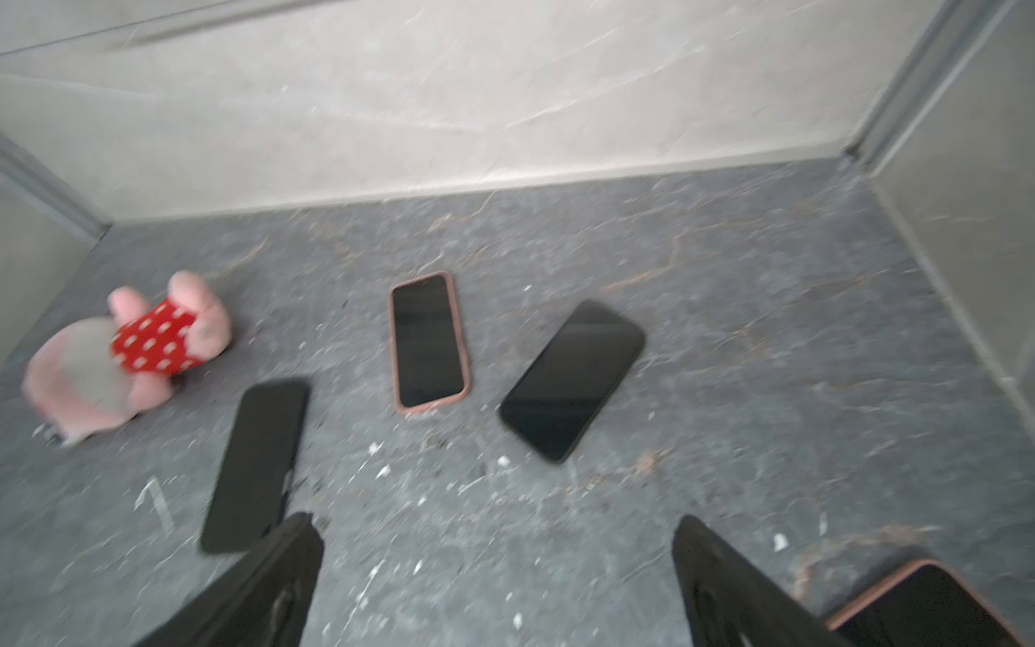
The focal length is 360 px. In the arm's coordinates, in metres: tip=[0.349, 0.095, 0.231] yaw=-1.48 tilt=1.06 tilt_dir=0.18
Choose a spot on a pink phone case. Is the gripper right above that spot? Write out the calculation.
Pink phone case: pixel (428, 343)
Where the gripper would land: (547, 565)
Error right in the image: about -0.113 m
Error up in the image: about 0.187 m
Image right, in the arm's axes = (cos(yaw), sin(yaw)) = (cos(-1.48), sin(-1.48)) = (0.091, -0.996)
Image up, in the arm's axes = (-sin(yaw), cos(yaw)) = (0.996, 0.091)
Move = error right * image right + error up * image up = -0.113 * (0.091, -0.996) + 0.187 * (0.996, 0.091) = (0.176, 0.130) m
New position = tip + move = (0.349, 0.095) + (0.176, 0.130) = (0.525, 0.225) m
Length of the move = sqrt(0.176^2 + 0.130^2) = 0.219 m
Lined up (within 0.02 m)? 0.219 >= 0.02, so no
